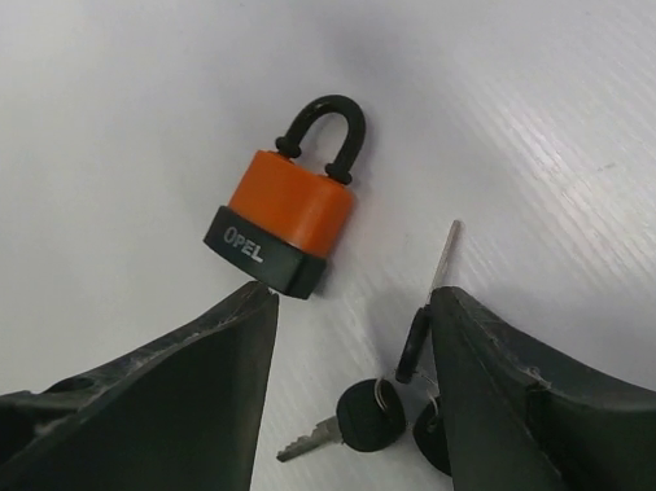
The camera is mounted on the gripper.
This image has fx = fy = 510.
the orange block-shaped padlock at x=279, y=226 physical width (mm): 42
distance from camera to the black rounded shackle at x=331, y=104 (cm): 19.0
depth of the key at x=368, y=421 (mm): 168
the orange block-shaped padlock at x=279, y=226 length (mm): 72
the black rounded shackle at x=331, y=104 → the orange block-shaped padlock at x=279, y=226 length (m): 0.051
